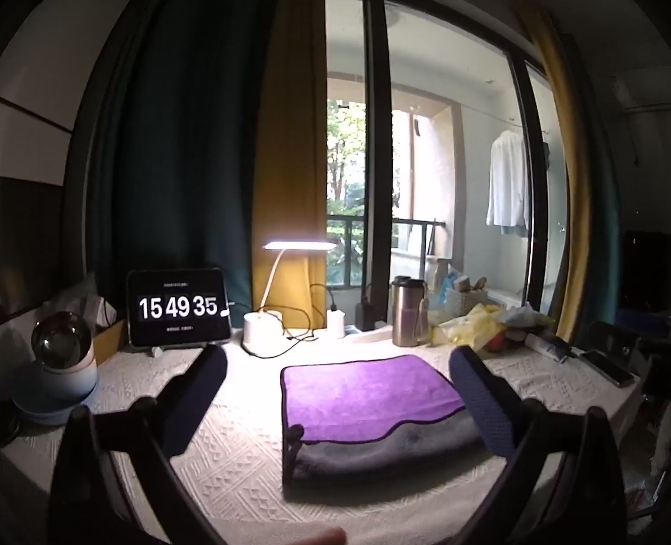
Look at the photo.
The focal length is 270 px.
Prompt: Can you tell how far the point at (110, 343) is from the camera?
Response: ~0.41 m

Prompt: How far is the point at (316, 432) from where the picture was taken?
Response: ~0.31 m

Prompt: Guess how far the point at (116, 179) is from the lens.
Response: ~0.48 m

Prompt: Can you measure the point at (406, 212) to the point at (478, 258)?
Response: ~1.07 m

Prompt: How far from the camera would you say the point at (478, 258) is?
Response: ~2.42 m

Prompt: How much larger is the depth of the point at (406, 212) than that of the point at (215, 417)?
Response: ~2.79 m

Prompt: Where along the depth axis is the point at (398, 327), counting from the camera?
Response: ~0.62 m

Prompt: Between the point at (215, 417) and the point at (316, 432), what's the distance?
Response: ~0.15 m

